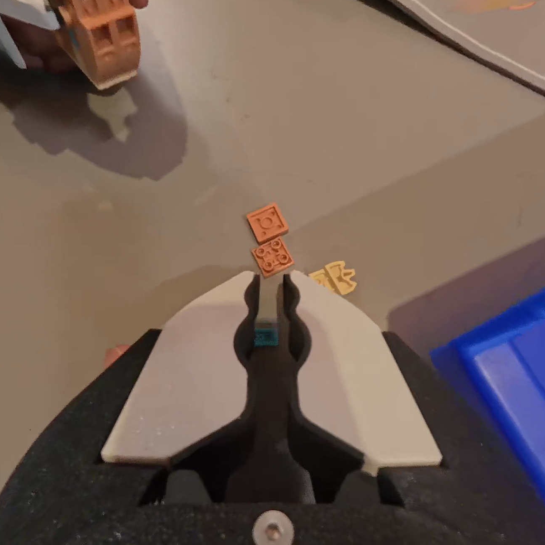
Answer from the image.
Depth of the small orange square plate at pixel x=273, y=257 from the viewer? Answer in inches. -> The camera is 6.5 inches from the small orange square plate at pixel x=273, y=257.
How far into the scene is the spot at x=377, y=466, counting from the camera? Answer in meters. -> Around 0.060 meters.
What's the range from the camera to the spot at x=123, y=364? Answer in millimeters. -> That's 81 millimeters.
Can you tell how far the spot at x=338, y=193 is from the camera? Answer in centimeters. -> That's 17.5 centimeters.
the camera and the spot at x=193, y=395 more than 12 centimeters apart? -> Nope.
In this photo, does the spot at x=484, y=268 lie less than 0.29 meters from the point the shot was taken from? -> Yep.
